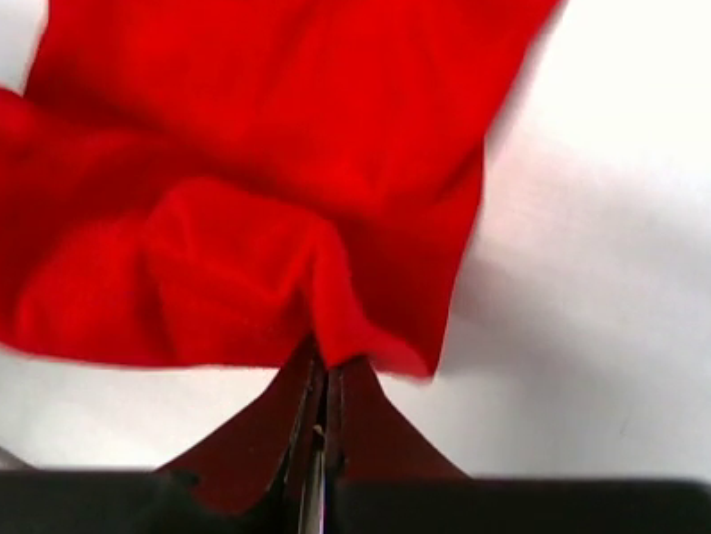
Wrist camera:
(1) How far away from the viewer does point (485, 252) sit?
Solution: I'd say 25.1 centimetres.
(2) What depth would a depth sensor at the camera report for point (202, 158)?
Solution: It's 28.1 centimetres away.
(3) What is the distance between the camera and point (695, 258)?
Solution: 22.2 centimetres from the camera.
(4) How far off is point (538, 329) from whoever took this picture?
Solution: Approximately 24.9 centimetres.
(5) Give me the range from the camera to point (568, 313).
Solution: Looks like 24.3 centimetres.
